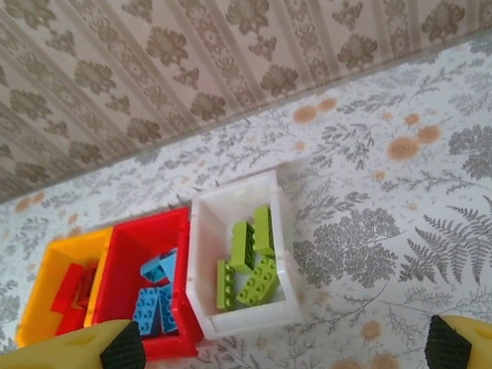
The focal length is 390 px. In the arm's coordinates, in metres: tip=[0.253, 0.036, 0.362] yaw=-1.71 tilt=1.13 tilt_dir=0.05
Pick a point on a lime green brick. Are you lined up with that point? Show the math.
Lime green brick: pixel (262, 283)
Spot straight below the gripper: below the image
Gap right in the image ~ -0.148 m
Gap up in the image ~ 0.169 m
Image right, in the arm's axes = (cos(yaw), sin(yaw)) = (cos(-1.71), sin(-1.71)) = (-0.139, -0.990)
Image up, in the arm's axes = (-sin(yaw), cos(yaw)) = (0.990, -0.139)
Move = gap right * image right + gap up * image up = -0.148 * (-0.139, -0.990) + 0.169 * (0.990, -0.139) = (0.188, 0.123) m
New position = tip + move = (0.253, 0.036) + (0.188, 0.123) = (0.441, 0.159) m
Distance to move = sqrt(0.188**2 + 0.123**2) = 0.225 m
Lined up (within 0.02 m)? 0.225 >= 0.02, so no
